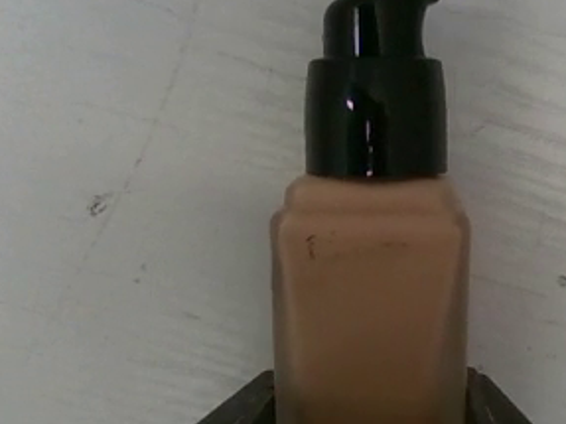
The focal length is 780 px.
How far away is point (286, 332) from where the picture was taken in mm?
126

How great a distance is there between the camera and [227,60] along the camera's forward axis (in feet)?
0.489

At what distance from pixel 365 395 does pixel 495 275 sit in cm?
4.0

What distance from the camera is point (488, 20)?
0.460ft

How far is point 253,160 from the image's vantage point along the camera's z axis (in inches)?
5.94

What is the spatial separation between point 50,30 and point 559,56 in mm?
93

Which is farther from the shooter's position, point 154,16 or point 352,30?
point 154,16

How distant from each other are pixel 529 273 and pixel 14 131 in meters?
0.102

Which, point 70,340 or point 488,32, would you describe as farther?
point 70,340

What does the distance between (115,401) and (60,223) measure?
0.037 meters

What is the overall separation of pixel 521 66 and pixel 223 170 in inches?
2.32

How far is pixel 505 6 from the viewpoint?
0.140 m

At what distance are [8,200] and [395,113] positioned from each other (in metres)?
0.080

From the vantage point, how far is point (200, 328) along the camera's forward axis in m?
0.157

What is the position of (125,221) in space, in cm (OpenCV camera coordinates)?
(-3.0, 0.2, 15.7)

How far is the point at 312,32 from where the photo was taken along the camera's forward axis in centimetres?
14.6

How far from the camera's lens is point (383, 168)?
122 mm

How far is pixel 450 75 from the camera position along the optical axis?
14.3 cm

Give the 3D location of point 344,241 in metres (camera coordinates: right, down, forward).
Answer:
(0.010, 0.005, 0.120)

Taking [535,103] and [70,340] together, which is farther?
[70,340]

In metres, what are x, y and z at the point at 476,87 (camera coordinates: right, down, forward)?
(0.036, -0.023, 0.142)
